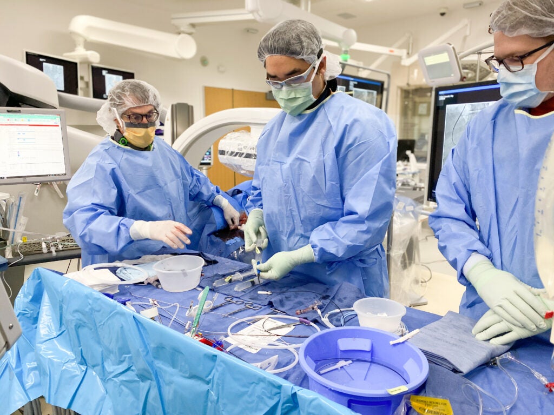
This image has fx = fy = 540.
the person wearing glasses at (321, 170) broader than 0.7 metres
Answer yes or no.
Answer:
no
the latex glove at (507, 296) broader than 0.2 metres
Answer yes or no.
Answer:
no
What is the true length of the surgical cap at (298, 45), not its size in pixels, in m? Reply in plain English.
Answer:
I make the surgical cap at (298, 45) about 0.25 metres.
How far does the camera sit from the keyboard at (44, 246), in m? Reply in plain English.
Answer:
The keyboard at (44, 246) sits about 2.39 metres away.
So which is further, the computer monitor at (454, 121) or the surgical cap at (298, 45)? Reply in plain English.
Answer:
The computer monitor is the farther one.
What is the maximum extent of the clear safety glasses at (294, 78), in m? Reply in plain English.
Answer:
I make the clear safety glasses at (294, 78) about 0.18 metres.
